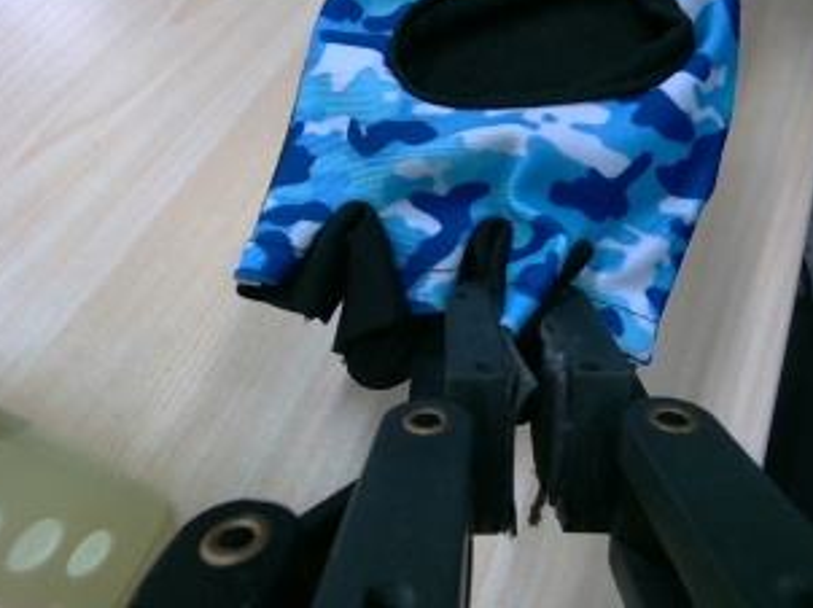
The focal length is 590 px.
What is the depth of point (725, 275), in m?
0.160
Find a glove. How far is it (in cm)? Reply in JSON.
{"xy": [515, 100], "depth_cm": 8.9}
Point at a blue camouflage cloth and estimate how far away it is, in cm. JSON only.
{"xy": [590, 170], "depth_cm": 8.8}
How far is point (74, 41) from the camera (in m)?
0.251
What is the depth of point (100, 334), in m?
0.171
